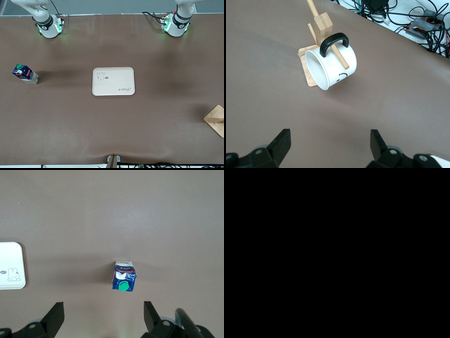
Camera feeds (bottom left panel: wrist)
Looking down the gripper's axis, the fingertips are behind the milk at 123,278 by 26.0cm.
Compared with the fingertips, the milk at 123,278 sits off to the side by 4.7cm right.
